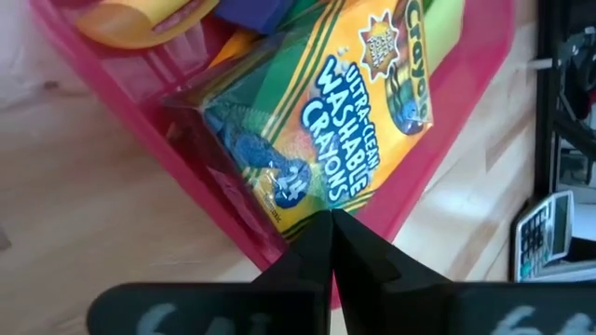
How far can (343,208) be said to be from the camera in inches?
4.14

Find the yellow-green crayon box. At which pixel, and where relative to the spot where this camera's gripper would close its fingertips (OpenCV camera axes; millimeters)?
[354, 122], offset (8, -35, -9)

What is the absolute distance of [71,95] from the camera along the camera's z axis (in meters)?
0.080

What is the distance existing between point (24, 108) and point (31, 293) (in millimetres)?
48

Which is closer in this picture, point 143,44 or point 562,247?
point 143,44

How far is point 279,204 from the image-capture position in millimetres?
91

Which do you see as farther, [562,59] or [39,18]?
[562,59]

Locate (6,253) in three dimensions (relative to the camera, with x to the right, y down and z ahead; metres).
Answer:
(-0.073, 0.021, 0.074)

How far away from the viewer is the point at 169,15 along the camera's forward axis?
90mm

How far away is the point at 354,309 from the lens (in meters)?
0.076

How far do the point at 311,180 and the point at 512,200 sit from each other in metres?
0.410

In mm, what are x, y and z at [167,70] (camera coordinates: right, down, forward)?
(-42, -32, 95)

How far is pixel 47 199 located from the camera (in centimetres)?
7.8

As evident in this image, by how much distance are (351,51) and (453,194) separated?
21.0cm

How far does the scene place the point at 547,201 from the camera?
1.427ft

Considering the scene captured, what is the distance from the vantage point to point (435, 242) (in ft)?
0.802

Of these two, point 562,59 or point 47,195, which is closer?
point 47,195

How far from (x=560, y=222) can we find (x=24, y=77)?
615 mm
